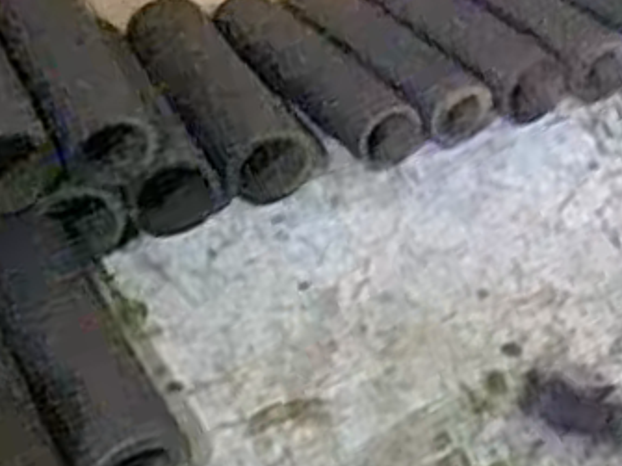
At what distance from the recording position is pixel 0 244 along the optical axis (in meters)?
0.667

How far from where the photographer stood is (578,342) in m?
0.677

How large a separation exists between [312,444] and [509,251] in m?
0.181

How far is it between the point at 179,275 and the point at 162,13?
21.5 cm

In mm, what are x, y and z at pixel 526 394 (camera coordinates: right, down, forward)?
(113, 86, 653)

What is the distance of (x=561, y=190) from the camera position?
77.7 centimetres

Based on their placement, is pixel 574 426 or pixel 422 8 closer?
pixel 574 426

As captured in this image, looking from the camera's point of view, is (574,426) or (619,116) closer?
(574,426)

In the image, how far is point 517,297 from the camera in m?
0.707

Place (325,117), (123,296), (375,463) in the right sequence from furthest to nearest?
(325,117)
(123,296)
(375,463)

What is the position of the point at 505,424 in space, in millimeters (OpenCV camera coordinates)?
(100, 98, 638)

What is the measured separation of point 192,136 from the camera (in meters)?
0.764

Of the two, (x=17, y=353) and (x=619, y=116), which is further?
(x=619, y=116)

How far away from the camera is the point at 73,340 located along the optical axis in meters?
0.636

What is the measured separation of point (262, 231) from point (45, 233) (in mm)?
134

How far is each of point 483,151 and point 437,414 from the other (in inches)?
8.70

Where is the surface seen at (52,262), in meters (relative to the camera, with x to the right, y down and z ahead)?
(-0.131, 0.015, 0.667)

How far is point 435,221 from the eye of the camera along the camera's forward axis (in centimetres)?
75.8

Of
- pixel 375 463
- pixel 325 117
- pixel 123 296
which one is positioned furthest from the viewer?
pixel 325 117

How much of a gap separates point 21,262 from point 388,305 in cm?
19.6

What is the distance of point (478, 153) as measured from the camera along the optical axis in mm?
802

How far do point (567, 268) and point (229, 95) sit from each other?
239 millimetres

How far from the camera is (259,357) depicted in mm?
680
